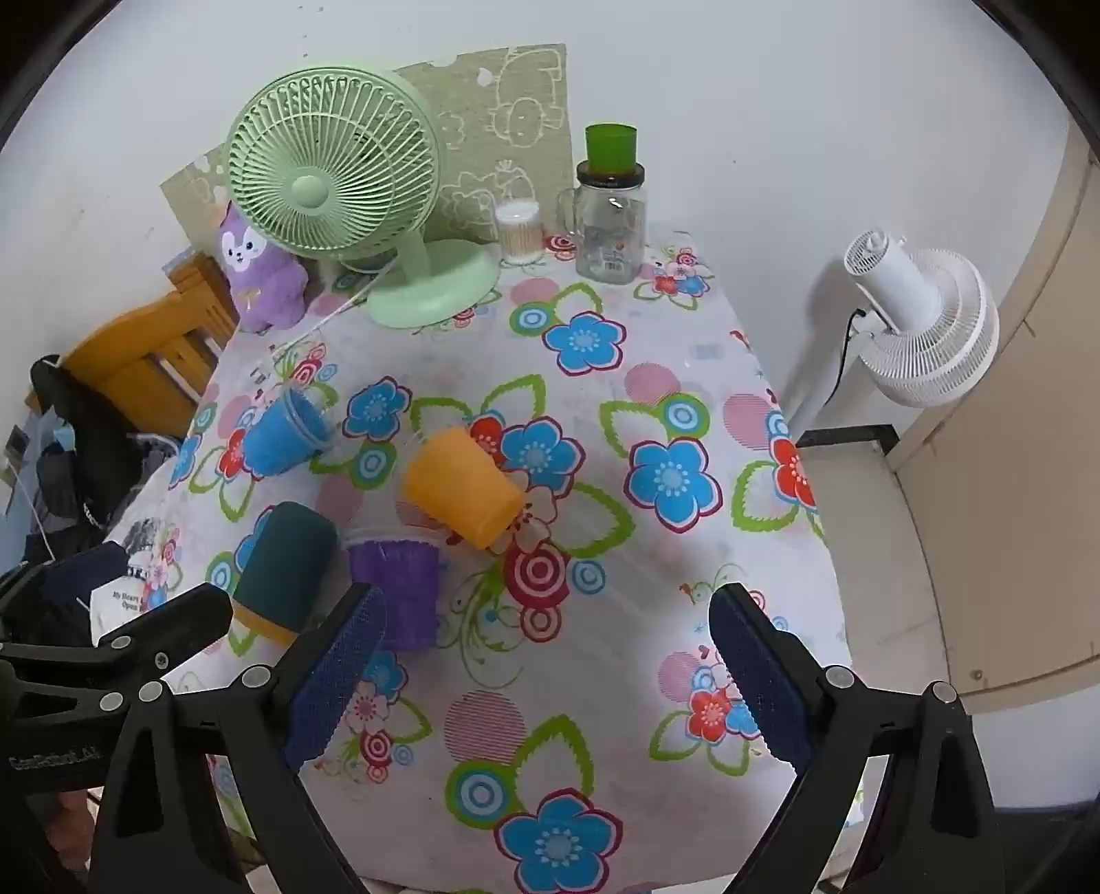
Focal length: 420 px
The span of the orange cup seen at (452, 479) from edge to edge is 3.2in.
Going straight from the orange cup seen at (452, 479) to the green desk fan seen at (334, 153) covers 10.9in.
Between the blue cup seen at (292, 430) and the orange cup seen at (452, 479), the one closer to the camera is the orange cup.
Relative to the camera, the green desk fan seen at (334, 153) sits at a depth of 9.0in.
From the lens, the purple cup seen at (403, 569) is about 9.9in away.
